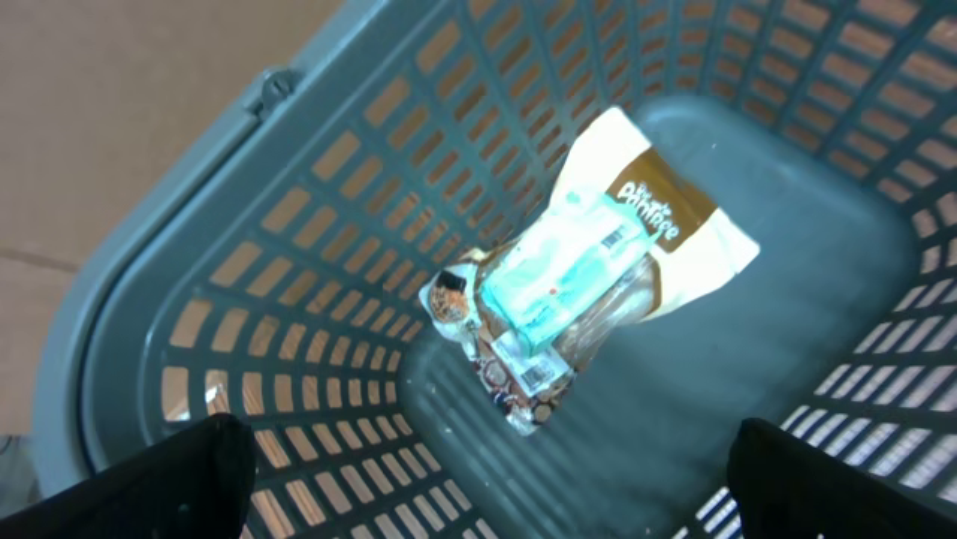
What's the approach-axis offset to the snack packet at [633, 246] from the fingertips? Approximately 23.3 centimetres.
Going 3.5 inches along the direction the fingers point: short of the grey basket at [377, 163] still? Yes.
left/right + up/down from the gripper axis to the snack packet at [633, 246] 10.4 centimetres right and 5.8 centimetres down.
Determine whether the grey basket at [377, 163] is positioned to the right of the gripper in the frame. No.
